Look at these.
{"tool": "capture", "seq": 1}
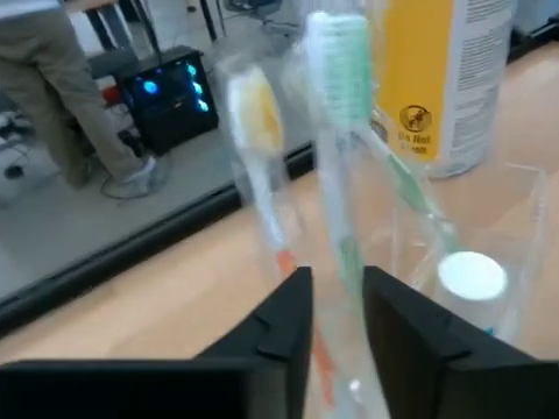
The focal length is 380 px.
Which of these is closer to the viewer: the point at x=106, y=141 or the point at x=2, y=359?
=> The point at x=2, y=359.
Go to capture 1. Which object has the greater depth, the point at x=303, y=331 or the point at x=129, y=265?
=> The point at x=129, y=265.
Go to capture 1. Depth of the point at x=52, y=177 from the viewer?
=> Approximately 241.4 cm.
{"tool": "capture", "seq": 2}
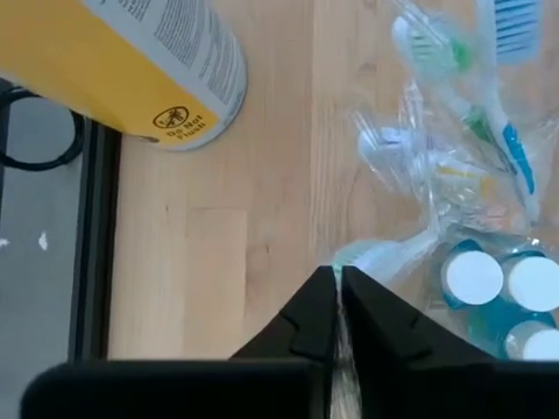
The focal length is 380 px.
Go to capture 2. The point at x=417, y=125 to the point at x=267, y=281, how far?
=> Approximately 15.2 cm.
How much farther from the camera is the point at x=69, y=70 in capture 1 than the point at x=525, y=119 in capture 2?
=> 153.1 cm.
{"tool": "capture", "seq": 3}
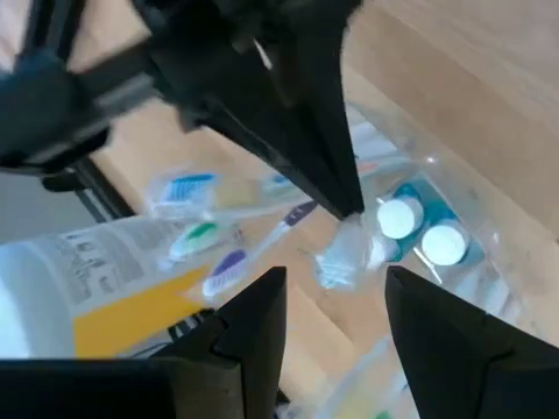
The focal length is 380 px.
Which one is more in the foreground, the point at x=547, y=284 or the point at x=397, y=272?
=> The point at x=397, y=272.
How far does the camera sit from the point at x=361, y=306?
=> Approximately 33.5 cm.
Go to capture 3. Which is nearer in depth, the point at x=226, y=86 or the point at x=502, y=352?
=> The point at x=502, y=352.
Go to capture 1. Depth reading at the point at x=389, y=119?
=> Approximately 30.6 cm.
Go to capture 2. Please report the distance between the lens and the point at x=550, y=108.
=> Approximately 23.6 cm.
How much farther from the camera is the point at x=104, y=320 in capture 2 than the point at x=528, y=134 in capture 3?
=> 5.2 cm.
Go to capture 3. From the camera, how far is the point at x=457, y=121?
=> Approximately 26.7 cm.
